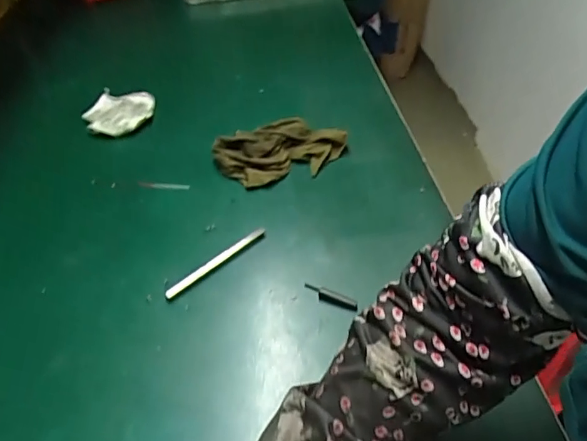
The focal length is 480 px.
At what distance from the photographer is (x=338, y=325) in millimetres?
474

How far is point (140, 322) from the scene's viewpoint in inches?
18.95

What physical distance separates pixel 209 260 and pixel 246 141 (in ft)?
0.709

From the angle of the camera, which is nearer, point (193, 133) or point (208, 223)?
point (208, 223)

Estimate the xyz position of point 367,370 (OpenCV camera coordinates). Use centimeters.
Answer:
(4.5, 9.2, 29.4)

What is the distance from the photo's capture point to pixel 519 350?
280 mm

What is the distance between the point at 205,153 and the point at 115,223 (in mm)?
246

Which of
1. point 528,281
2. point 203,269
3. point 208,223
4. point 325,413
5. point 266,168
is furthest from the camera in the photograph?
point 266,168

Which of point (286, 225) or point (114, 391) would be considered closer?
point (114, 391)

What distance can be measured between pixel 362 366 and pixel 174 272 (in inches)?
11.41

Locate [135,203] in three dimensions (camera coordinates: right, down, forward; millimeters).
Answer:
(-204, -21, 621)

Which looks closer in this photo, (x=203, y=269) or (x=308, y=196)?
(x=203, y=269)

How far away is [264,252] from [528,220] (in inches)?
13.29

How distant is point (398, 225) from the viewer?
1.988 ft

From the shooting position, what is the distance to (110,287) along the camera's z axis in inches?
20.00

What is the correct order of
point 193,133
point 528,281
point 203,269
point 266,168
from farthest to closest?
point 193,133 > point 266,168 > point 203,269 > point 528,281

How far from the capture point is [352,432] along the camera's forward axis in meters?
0.284

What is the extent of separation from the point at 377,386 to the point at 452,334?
5.5 cm

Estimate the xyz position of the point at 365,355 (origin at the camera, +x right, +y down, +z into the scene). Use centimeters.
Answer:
(4.5, 8.4, 30.0)

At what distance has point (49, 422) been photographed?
40.9cm

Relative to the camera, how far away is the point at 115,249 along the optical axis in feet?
1.801

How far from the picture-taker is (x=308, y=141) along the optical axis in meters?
0.697

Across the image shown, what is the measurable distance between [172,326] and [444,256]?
11.40 inches
